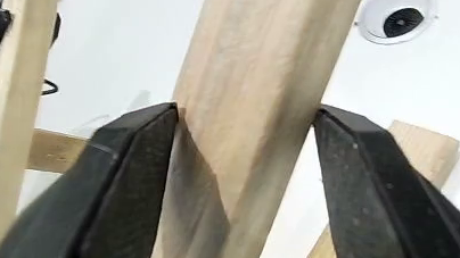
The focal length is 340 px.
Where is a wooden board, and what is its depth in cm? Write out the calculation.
Position in the image: (277, 15)
Edges: (177, 133), (290, 173)
Apparent span = √((290 - 177)² + (173 - 133)²) = 120 px
Physical span ≈ 3.3 cm
Depth = focal length · physical span / apparent span = 340 · 3.3 / 120 = 9.3 cm
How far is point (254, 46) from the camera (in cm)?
8.8
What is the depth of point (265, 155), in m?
0.085
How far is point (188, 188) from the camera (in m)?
0.091
